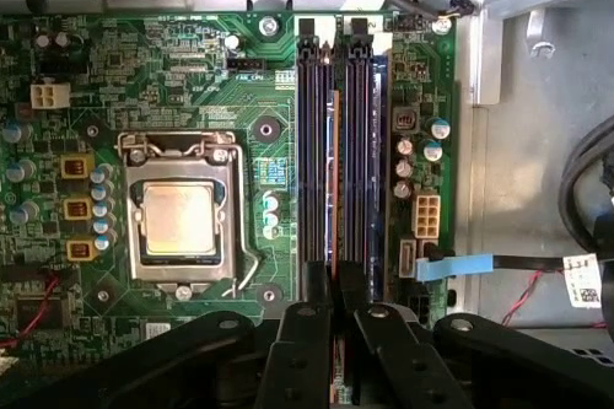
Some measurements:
Pushing the green motherboard at (x=66, y=139) from its left side in the image, would it travel toward the edge or the middle of the photo?
Answer:
the middle
Suppose the picture is rotated 270 degrees counterclockwise. Is the square metal processor socket at (x=178, y=219) then in the top or bottom half?
Answer:
top
